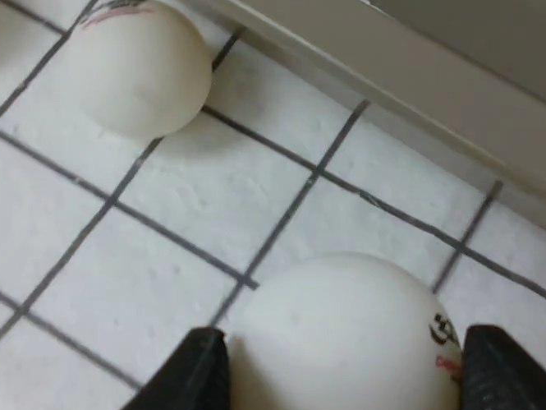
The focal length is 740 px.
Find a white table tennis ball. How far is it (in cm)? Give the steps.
Pixel: (345, 347)
Endpoints: (230, 363), (460, 363)
Apparent size = 460 − 230 = 230 px
Real size ≈ 3.4 cm
Depth = focal length × real size / apparent size = 740 × 3.4 / 230 = 10.9 cm
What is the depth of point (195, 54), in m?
0.203
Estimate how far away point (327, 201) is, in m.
0.208
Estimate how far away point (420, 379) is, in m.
0.105
